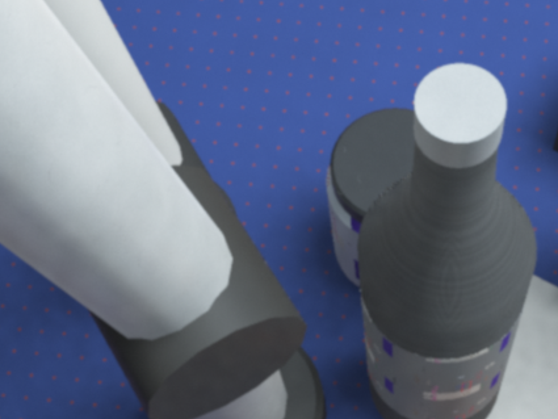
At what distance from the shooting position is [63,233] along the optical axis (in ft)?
1.043

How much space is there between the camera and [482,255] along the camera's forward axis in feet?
1.371

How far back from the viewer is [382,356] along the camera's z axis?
20.18 inches

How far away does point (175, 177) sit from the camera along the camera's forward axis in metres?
0.375

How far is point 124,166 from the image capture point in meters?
0.320

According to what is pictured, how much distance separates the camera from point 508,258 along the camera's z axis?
42.9 cm

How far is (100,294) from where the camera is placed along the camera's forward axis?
0.366 metres

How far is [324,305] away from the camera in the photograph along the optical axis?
0.654m

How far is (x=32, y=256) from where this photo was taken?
336 mm
